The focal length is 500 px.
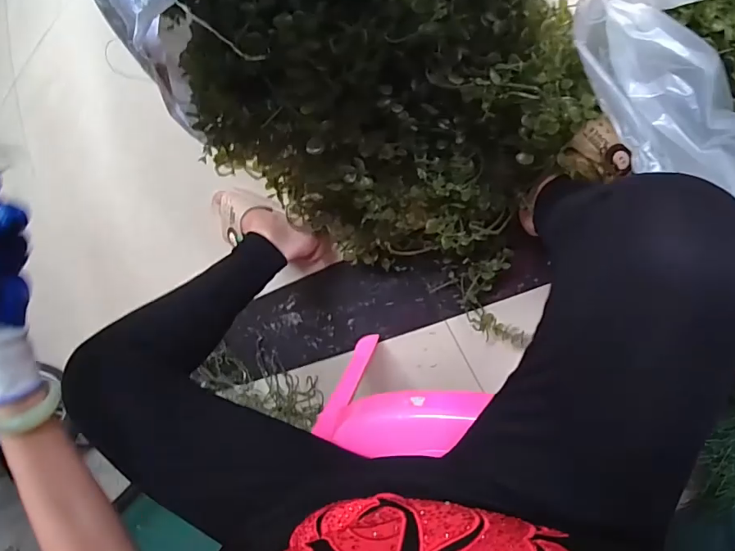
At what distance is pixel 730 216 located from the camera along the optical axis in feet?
0.75

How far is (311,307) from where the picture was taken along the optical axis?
86.5 centimetres

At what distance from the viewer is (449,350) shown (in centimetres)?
79.1

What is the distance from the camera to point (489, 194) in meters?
0.63

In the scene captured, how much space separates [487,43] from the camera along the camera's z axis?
503mm

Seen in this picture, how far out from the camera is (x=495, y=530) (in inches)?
9.58

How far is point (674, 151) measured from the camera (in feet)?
1.01
